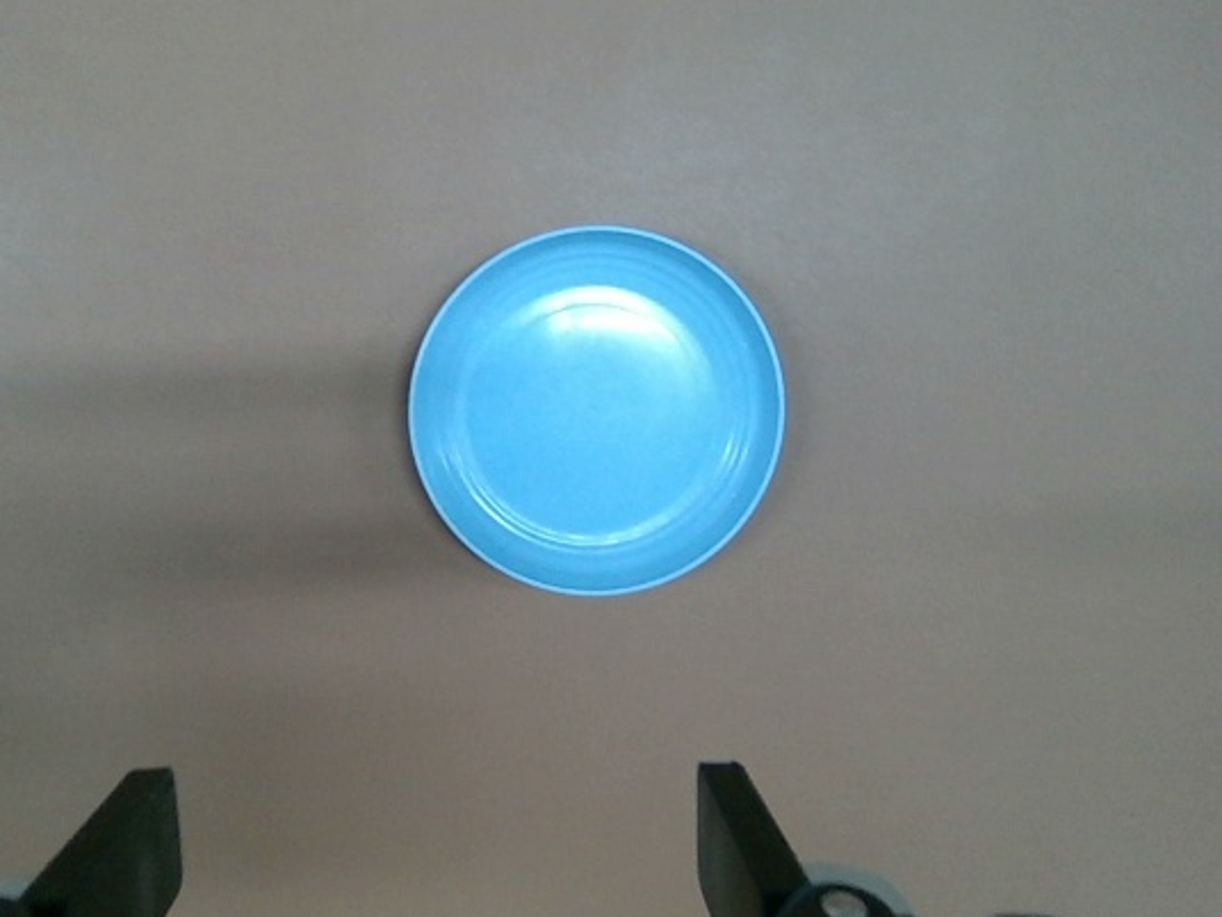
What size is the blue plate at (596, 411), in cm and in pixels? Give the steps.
Real size: about 19.7 cm
Opposite edges: (409, 410), (783, 410)
Apparent size = 783 - 409 = 374 px
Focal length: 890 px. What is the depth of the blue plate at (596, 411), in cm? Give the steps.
Depth = focal length * real size / apparent size = 890 * 19.7 / 374 = 46.9 cm
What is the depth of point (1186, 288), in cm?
46.4
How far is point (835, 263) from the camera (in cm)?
46.9
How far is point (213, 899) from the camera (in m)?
0.56
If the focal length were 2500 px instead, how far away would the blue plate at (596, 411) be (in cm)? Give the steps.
Depth = focal length * real size / apparent size = 2500 * 19.7 / 374 = 131.7 cm
